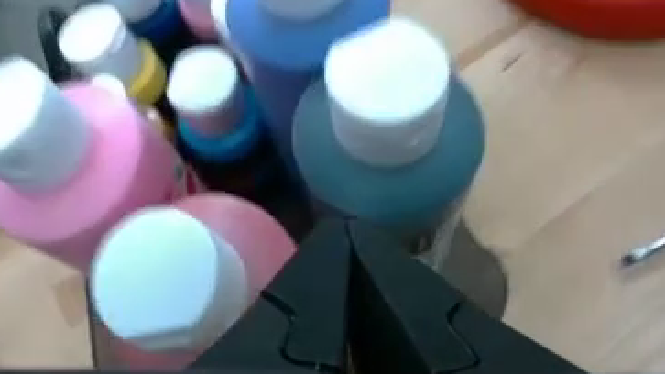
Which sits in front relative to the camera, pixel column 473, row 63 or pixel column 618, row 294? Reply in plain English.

Pixel column 618, row 294 is nearer the lens.

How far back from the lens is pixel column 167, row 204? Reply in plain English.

17.4 cm.

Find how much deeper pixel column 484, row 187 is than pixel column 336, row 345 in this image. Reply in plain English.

Roughly 22.8 cm farther from the camera.

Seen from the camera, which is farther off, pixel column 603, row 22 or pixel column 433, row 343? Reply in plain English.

pixel column 603, row 22

